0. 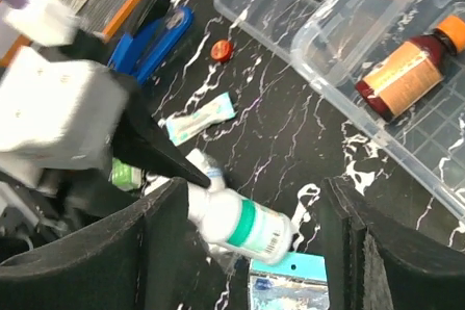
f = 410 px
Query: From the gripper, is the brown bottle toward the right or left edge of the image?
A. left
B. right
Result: B
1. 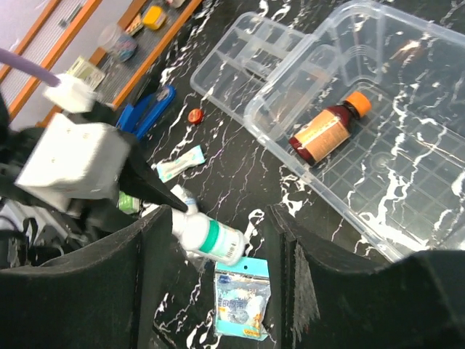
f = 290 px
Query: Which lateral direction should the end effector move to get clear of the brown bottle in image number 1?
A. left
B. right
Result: A
